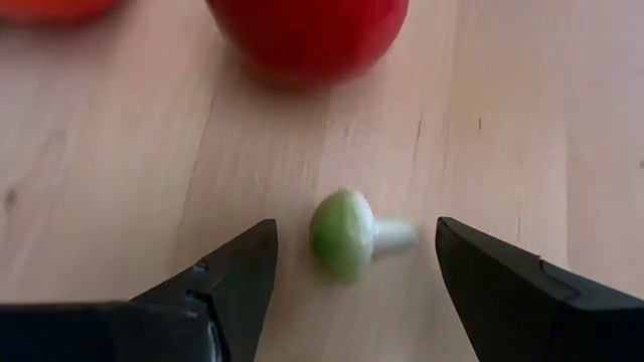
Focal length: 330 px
(1) How far should the end effector advance along its axis to be level with the red apple near (307, 35), in cm? Roughly is fine.
Solution: 1 cm
(2) The red apple near (307, 35), left of the hand or right of it?
A: right
B: left
Solution: B
(3) I want to know how far the small pale-green mushroom near (347, 236) is from the camera.
A: 17 cm
B: 7 cm
C: 25 cm
D: 11 cm
Solution: D
